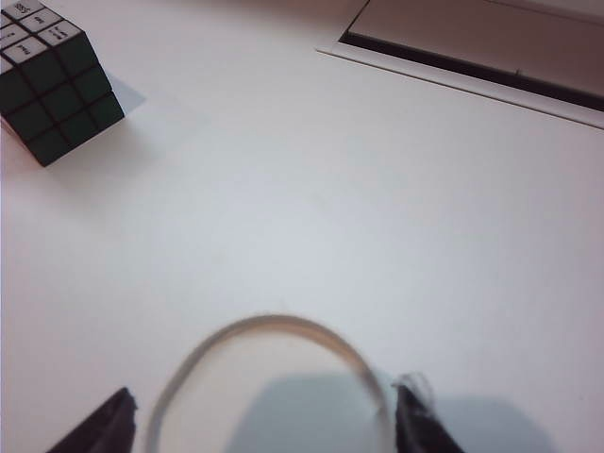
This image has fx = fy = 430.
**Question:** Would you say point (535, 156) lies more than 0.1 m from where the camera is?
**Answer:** yes

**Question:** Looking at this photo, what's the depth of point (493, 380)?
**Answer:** 0.176 m

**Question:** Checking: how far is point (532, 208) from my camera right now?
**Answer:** 0.222 m

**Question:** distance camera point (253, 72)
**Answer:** 0.291 m

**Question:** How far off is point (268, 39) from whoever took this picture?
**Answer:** 0.311 m

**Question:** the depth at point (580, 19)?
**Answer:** 0.312 m

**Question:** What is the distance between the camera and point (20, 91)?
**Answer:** 0.215 m

